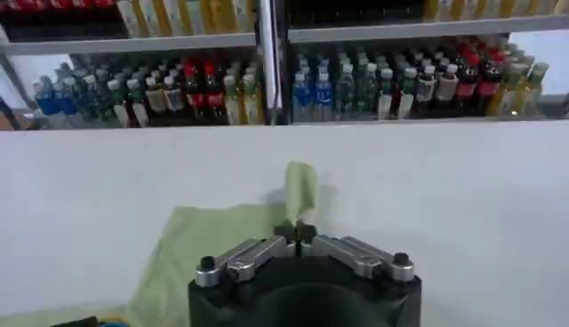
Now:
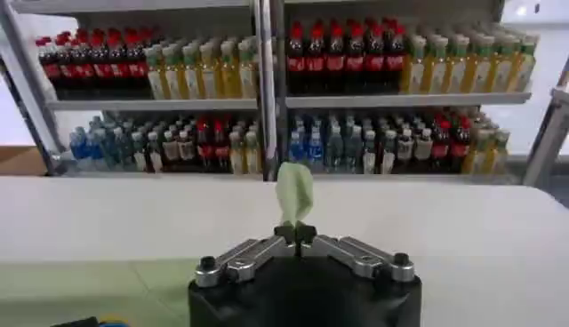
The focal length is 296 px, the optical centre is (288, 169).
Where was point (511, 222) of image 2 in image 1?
out of view
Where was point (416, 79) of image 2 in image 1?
[444, 1]
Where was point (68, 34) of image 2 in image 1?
out of view
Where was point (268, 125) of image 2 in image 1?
[270, 64]
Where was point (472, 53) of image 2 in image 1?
out of view
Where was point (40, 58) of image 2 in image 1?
out of view
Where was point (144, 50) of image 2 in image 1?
out of view
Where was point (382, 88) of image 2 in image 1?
[404, 15]
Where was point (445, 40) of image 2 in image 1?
out of view
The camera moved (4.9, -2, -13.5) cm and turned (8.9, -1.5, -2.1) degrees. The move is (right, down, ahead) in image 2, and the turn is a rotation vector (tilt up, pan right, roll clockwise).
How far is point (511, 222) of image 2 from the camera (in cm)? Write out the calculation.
Same point in image 1: out of view, so can't triangulate
Estimated depth ~ 38.1 cm
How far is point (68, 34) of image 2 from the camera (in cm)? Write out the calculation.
Same point in image 1: out of view, so can't triangulate
Estimated depth ~ 119.8 cm
